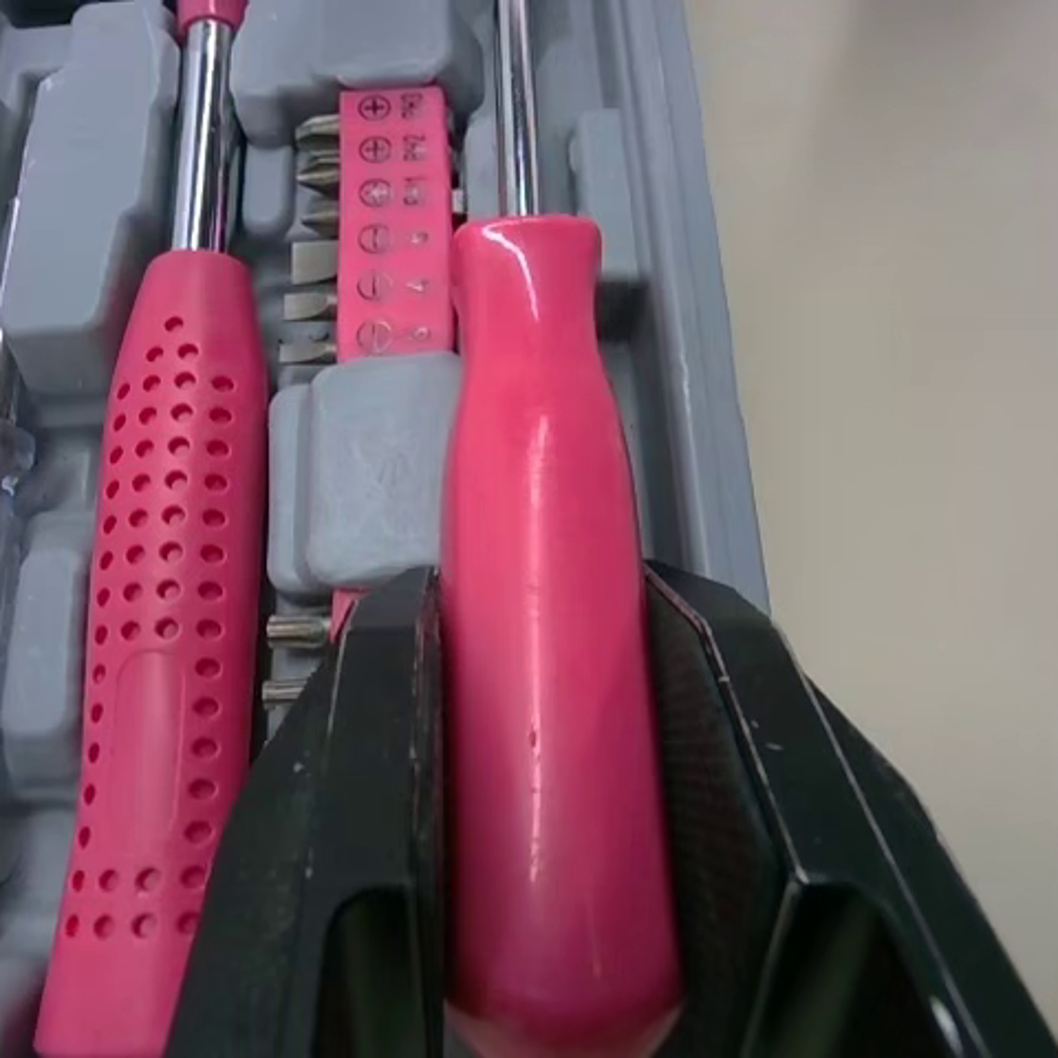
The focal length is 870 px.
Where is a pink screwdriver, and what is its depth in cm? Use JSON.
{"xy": [541, 439], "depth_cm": 8.7}
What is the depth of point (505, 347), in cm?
9.4
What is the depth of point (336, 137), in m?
0.128
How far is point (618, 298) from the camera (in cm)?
12.0
